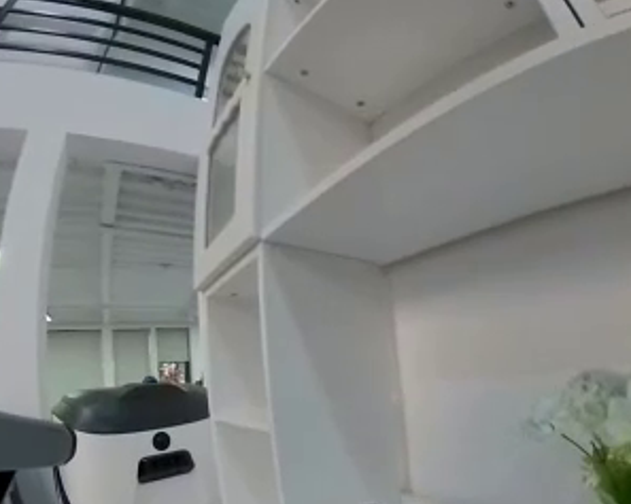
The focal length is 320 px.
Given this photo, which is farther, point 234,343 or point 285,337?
point 234,343

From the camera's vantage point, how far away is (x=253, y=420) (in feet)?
1.511

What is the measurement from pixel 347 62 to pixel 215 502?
1160 mm

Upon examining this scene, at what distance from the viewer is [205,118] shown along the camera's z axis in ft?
7.202

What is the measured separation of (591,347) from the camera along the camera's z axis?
279 millimetres

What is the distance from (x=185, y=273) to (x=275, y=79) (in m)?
4.189

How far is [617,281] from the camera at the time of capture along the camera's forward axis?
0.902 ft

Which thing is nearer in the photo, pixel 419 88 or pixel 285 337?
pixel 285 337

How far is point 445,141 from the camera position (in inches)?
10.42

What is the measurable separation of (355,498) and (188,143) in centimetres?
215.6

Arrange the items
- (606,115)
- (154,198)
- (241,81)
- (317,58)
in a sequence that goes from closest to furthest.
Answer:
(606,115) < (317,58) < (241,81) < (154,198)

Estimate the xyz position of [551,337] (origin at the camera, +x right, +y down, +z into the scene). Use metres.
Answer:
(0.297, 0.093, 0.325)

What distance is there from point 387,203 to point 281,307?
19.6 centimetres

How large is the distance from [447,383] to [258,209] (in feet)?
1.266

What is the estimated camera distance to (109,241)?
3.192 meters

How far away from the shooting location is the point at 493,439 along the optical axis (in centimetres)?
34.7

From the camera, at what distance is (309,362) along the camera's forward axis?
17.06 inches

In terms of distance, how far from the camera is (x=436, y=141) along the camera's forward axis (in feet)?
0.875

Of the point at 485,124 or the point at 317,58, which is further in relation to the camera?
the point at 317,58

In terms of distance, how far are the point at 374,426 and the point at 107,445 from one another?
74.6 cm

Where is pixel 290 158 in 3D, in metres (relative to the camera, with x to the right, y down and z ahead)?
(-0.042, -0.150, 0.539)

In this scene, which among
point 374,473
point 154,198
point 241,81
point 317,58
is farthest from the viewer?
point 154,198

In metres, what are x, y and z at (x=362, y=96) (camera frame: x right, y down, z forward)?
(0.081, -0.308, 0.635)
